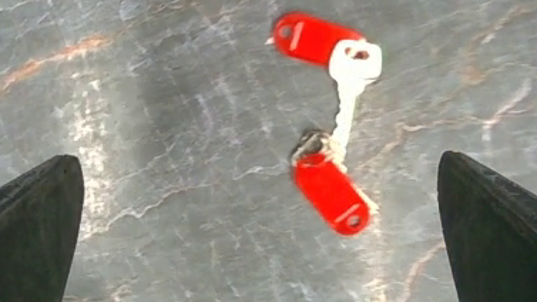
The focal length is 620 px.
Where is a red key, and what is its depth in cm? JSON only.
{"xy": [325, 184], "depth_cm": 30.9}
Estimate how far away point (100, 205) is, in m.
0.30
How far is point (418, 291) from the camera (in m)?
0.32
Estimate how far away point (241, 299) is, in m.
0.31
